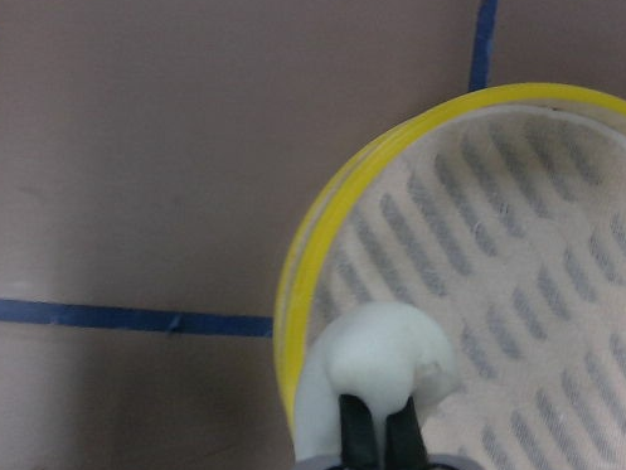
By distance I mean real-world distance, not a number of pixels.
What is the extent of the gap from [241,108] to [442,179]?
0.342 ft

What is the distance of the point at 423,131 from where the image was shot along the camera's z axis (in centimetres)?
23.7

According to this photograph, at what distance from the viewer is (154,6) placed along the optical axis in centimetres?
28.2

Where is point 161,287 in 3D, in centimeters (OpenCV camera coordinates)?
(-7.3, 2.6, 28.6)

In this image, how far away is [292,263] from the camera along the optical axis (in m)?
0.273

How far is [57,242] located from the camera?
0.917 ft

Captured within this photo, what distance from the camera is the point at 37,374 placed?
28.0 centimetres

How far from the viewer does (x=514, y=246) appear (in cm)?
28.5

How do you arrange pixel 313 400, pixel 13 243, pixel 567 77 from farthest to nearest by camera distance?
pixel 567 77 > pixel 13 243 > pixel 313 400

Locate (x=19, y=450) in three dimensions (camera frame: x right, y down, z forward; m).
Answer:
(-0.138, 0.102, 0.280)

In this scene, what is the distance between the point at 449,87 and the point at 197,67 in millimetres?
128

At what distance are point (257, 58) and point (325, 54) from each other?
0.034m

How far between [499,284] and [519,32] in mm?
134

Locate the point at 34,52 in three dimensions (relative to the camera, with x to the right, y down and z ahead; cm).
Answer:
(-13.0, -8.6, 27.5)

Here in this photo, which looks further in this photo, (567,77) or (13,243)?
(567,77)

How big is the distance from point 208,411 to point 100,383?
53mm

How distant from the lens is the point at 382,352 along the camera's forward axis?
0.148 meters

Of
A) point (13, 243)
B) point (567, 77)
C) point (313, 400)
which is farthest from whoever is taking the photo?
point (567, 77)

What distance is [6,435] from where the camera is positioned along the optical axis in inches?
11.01

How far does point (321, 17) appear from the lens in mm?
292

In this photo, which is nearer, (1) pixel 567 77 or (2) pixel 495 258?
(2) pixel 495 258

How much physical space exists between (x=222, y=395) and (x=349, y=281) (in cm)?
8.7

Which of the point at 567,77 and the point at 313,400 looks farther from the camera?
the point at 567,77
